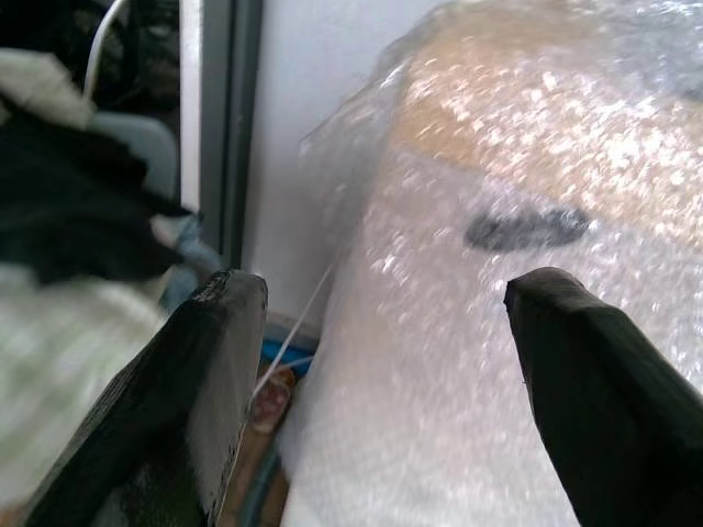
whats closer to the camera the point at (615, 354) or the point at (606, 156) the point at (615, 354)
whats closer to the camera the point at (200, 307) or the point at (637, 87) the point at (200, 307)
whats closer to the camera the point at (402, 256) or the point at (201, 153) the point at (402, 256)
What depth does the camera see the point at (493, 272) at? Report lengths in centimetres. 23cm
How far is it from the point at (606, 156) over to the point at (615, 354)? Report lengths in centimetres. 17cm
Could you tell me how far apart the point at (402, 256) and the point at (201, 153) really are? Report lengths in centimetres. 63cm
